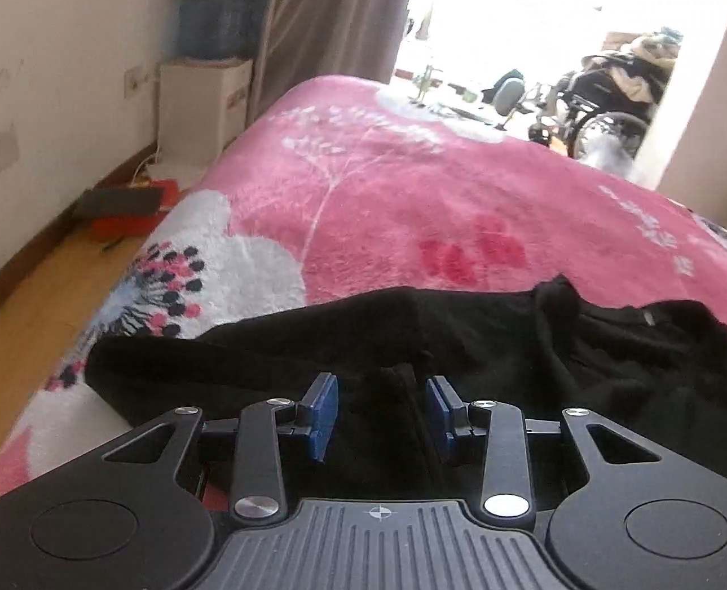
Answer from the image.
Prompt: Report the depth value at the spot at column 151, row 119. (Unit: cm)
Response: 119.1 cm

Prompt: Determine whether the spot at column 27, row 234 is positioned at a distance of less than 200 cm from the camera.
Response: yes

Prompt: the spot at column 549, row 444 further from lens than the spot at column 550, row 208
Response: no

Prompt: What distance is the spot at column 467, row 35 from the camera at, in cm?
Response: 226.5 cm

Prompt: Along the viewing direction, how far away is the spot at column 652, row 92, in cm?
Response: 146.3 cm

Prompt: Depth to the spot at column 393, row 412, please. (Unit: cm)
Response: 17.2 cm

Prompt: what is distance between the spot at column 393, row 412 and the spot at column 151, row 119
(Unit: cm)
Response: 139.5 cm

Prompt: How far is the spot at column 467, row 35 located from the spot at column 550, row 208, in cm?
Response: 244.6 cm

